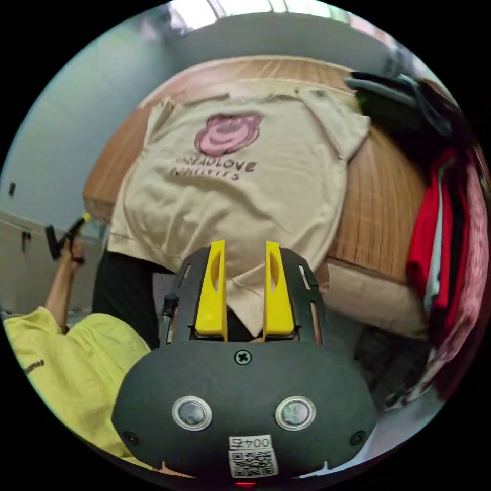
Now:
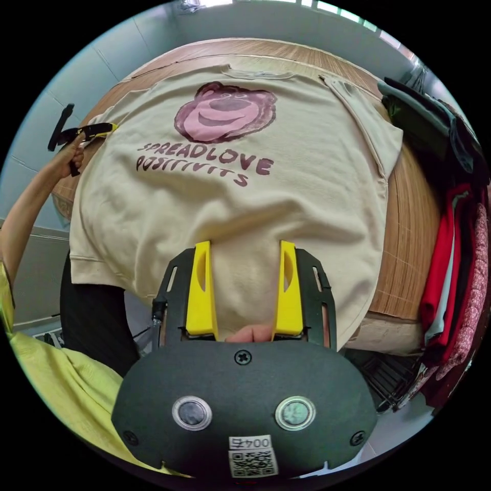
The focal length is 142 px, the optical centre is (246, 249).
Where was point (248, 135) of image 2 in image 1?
[241, 149]
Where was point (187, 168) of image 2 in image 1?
[204, 173]
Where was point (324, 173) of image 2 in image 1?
[292, 165]
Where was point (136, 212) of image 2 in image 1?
[171, 201]
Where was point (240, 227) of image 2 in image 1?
[236, 202]
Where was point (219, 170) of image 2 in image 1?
[222, 172]
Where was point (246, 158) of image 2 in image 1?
[239, 163]
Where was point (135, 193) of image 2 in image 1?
[170, 189]
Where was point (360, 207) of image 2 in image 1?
[321, 182]
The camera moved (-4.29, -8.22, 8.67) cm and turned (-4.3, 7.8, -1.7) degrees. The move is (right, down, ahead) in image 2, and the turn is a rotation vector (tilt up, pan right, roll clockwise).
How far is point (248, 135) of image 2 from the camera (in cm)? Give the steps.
Match in image 1: (241, 149)
Lens distortion: too large to triangulate
Estimated depth ≈ 16.9 cm
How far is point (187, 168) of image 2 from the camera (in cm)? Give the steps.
Match in image 1: (204, 173)
Lens distortion: too large to triangulate
Estimated depth ≈ 15.9 cm
